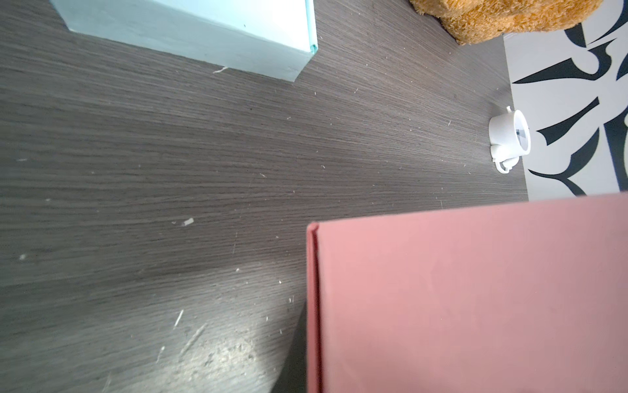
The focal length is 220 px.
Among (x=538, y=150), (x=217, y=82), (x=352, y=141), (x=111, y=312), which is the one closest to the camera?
(x=111, y=312)

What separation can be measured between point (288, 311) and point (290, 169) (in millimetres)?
112

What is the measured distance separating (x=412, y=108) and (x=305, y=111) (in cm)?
17.9

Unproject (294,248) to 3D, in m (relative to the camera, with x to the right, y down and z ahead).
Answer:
(-0.024, 0.049, 0.190)

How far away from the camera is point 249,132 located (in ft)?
0.597

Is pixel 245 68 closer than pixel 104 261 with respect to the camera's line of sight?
No

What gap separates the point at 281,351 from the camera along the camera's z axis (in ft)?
0.569

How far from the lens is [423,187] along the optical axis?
0.994 ft

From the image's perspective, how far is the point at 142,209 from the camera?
139 millimetres

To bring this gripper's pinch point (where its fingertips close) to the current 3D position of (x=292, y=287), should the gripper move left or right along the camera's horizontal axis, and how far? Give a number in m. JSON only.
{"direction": "left", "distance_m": 0.024}

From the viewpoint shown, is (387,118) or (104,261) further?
(387,118)

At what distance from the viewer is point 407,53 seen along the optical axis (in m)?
0.322

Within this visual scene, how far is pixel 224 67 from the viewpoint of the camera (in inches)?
6.99

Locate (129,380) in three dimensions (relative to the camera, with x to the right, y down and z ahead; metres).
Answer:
(-0.111, 0.103, 0.126)

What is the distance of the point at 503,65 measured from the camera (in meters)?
0.554

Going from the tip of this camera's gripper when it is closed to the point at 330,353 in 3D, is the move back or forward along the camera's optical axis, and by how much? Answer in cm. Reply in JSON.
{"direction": "back", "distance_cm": 4.4}

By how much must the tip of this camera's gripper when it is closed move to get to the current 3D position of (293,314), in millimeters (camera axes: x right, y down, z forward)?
(-23, 48, 88)

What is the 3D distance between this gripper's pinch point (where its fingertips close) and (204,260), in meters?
0.101

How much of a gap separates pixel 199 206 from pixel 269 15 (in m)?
0.137

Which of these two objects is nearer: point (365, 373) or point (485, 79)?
point (365, 373)

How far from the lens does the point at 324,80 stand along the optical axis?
23.2 centimetres

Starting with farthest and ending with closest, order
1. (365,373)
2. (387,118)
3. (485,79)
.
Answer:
1. (485,79)
2. (387,118)
3. (365,373)

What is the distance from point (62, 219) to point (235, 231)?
90 millimetres

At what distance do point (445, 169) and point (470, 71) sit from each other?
237 millimetres

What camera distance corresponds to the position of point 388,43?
30.0 centimetres

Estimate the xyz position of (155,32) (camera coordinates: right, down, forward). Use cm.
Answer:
(-10.7, -9.2, 14.0)

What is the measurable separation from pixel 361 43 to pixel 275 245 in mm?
244
